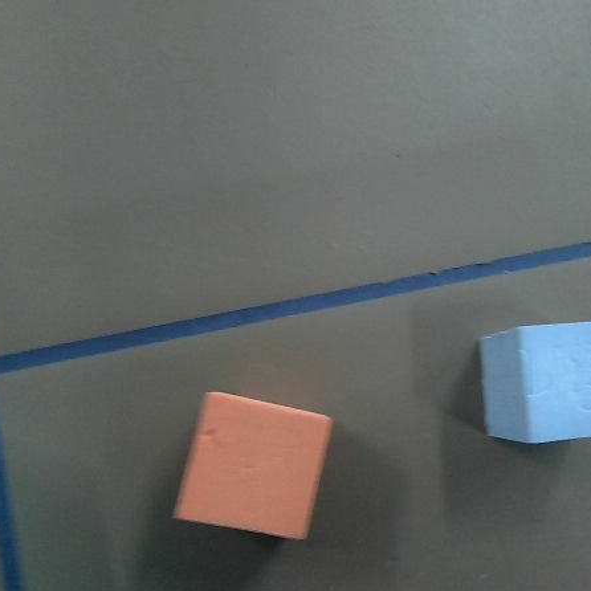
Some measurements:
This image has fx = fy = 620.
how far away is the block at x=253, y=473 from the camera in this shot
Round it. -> About 30 centimeters.
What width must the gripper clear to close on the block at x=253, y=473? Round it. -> About 6 centimeters.
